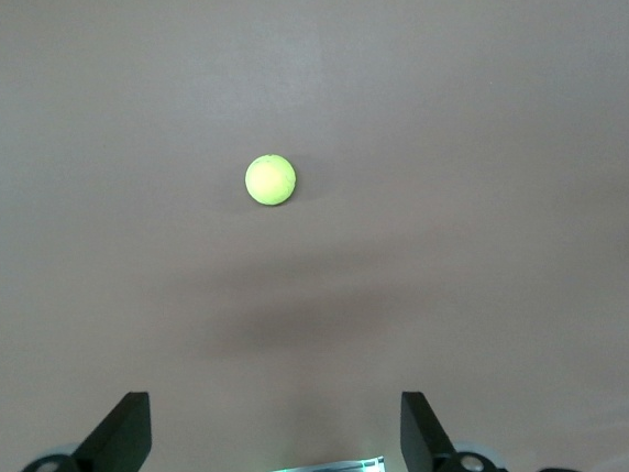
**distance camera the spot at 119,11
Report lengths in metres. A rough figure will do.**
0.55 m.

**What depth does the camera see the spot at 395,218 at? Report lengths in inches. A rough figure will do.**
24 in.

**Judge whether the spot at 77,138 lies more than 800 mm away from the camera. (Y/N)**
N.

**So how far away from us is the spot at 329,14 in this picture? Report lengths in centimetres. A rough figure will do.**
56 cm.

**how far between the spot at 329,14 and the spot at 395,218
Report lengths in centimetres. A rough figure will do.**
29 cm.

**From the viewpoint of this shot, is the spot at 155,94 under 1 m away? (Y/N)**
Y.

